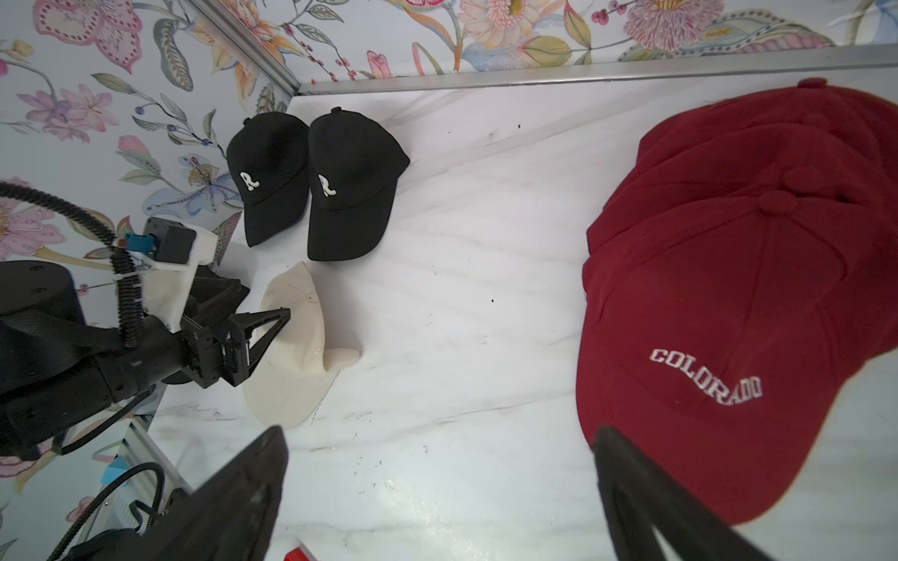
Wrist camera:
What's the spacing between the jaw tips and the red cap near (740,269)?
I'd put it at 204 millimeters.
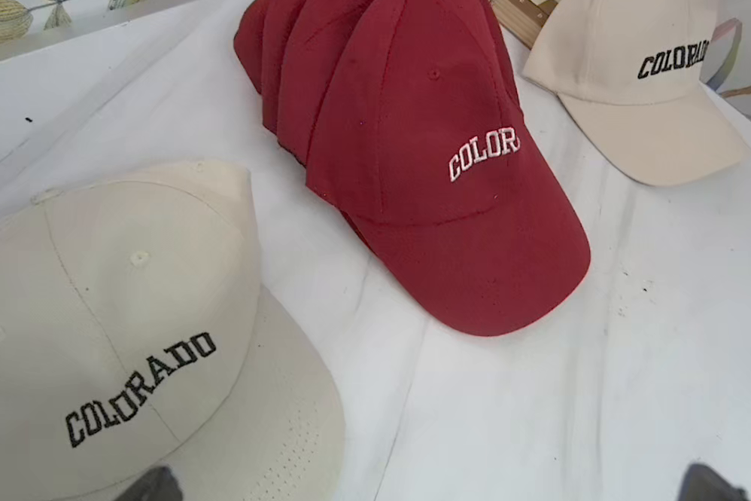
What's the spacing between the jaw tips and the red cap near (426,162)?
I'd put it at 241 millimeters.
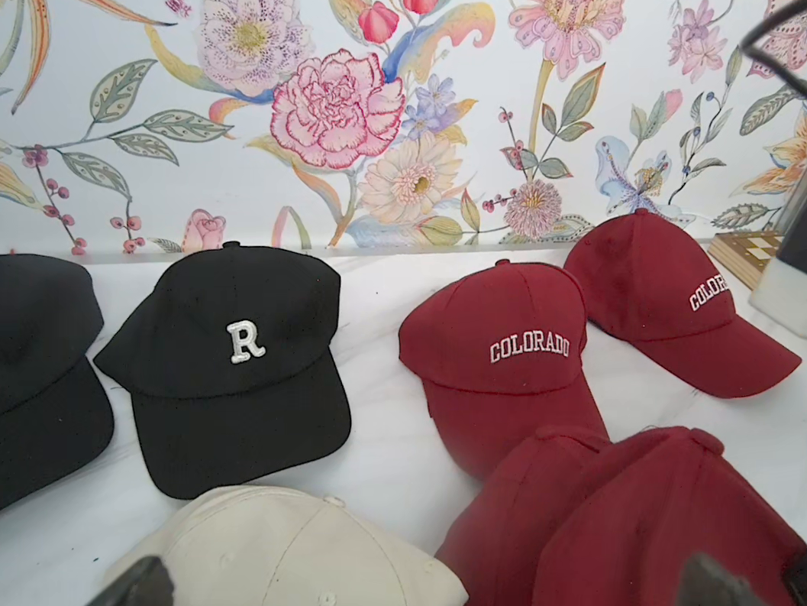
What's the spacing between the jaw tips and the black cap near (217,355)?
I'd put it at 370 millimeters.
